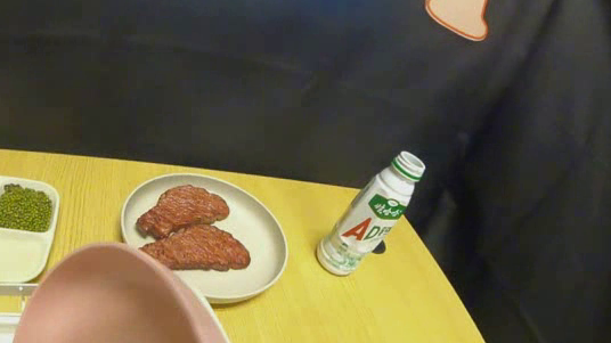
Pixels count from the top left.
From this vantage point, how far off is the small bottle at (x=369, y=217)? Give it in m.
Estimated at 0.414 m.
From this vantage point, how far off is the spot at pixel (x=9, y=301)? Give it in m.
Estimated at 0.224 m.
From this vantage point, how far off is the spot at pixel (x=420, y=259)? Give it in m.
Estimated at 0.583 m.
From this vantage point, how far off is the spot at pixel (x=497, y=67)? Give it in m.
Estimated at 0.675 m.
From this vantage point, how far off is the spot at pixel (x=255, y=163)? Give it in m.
Estimated at 0.601 m.
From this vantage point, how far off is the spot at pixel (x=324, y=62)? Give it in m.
Estimated at 0.532 m.
